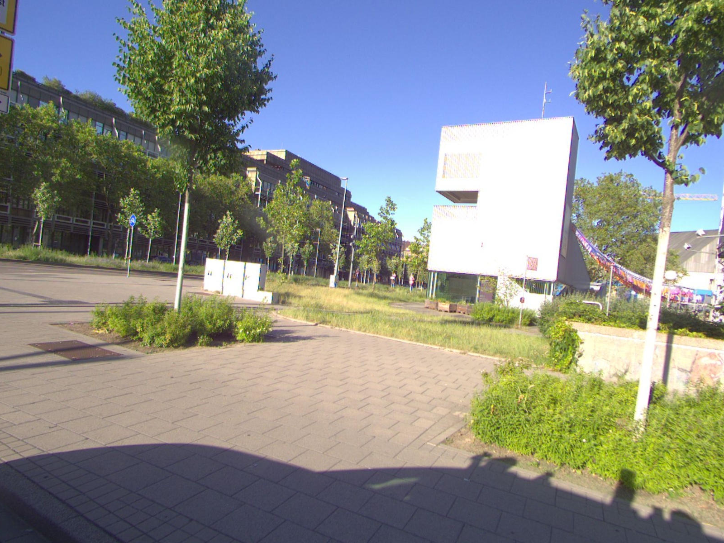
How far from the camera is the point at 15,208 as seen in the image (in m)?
56.7

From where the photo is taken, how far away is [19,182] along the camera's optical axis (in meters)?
49.9

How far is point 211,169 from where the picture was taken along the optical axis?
8066mm

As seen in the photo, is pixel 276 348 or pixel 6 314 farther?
pixel 6 314

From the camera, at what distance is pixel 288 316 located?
11.9 meters

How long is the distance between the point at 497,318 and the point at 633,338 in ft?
49.8

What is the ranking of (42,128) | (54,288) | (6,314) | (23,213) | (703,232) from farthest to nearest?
(23,213) > (42,128) > (54,288) > (703,232) > (6,314)

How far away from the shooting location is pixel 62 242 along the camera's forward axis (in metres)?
65.9

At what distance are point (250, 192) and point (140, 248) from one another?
2002 centimetres

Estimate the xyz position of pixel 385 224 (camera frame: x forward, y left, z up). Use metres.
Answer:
(36.71, -1.94, 3.72)

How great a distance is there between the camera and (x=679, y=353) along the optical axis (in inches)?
287

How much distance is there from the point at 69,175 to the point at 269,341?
51642mm

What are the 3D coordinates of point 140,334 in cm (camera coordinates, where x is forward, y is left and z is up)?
(691, 342, -94)

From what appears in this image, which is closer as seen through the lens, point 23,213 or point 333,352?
point 333,352

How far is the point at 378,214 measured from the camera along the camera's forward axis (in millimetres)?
37105

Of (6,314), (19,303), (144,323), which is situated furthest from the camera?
(19,303)

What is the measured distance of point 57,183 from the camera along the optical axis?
4874 centimetres

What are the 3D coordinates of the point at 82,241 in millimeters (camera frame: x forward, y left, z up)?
(68810, 42637, 4297)

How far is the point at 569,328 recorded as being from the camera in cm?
807

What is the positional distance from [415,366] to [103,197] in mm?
73144

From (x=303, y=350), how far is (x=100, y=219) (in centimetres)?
7194

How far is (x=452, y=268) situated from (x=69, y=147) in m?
47.2

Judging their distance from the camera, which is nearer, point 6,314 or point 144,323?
point 144,323
